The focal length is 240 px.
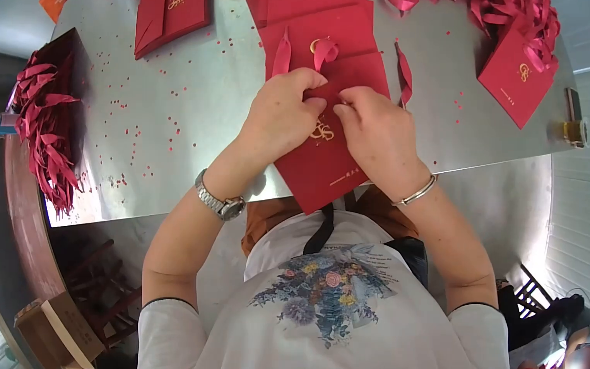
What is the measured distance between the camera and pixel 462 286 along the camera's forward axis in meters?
0.23

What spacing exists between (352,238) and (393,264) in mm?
84

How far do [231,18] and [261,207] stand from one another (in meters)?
0.36

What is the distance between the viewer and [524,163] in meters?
1.04

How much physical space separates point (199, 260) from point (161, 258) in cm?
4.9

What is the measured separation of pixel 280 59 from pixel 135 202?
0.32 m

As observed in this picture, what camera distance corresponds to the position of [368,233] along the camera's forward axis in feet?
1.28

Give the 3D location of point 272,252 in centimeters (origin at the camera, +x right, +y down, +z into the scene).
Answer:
(-3.9, 11.5, 38.8)

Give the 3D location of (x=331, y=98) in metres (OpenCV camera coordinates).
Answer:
(0.042, -0.099, 0.260)

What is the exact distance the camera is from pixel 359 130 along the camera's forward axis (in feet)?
0.74

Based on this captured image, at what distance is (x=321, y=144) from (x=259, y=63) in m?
0.15

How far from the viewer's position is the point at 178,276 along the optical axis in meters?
0.24

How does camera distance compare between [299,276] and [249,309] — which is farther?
[299,276]

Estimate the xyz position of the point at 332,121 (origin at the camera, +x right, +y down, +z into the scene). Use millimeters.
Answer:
(45, -77, 279)

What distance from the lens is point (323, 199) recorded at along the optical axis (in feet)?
1.02

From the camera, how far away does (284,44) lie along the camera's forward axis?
0.843ft

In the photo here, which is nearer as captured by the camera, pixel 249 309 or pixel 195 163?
pixel 249 309

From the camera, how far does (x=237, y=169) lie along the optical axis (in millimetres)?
215

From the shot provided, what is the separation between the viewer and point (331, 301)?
248mm

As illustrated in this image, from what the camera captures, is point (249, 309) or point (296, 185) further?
point (296, 185)

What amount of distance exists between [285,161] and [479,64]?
1.357 feet
